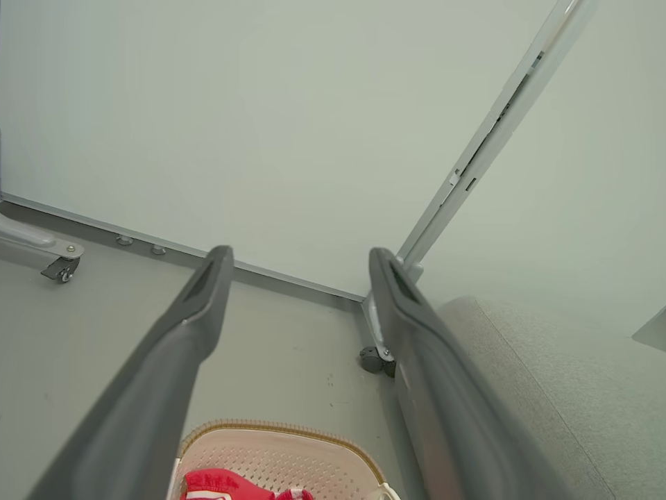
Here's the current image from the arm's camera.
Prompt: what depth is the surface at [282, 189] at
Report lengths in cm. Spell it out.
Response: seventy-seven centimetres

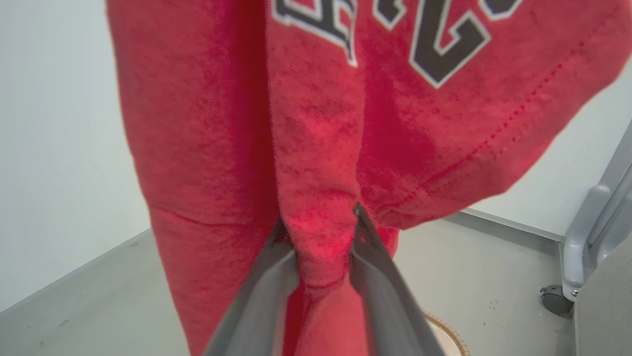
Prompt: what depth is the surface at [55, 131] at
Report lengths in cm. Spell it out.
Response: fifty-four centimetres

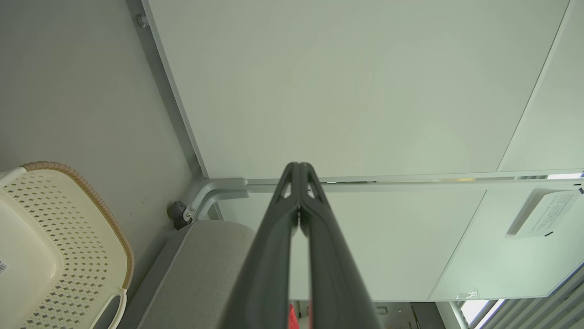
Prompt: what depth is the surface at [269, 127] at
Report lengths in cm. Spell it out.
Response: seventy-nine centimetres

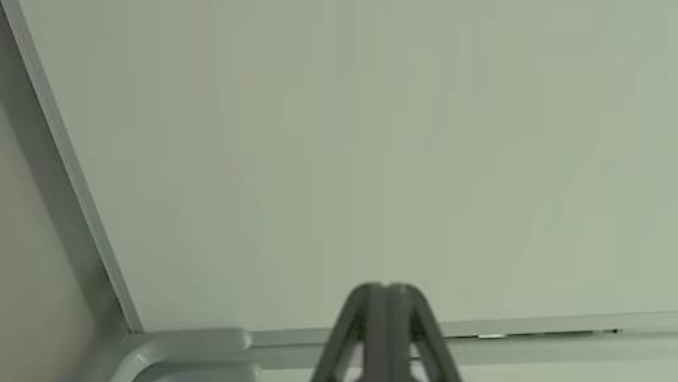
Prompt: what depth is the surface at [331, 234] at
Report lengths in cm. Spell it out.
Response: eighty-three centimetres

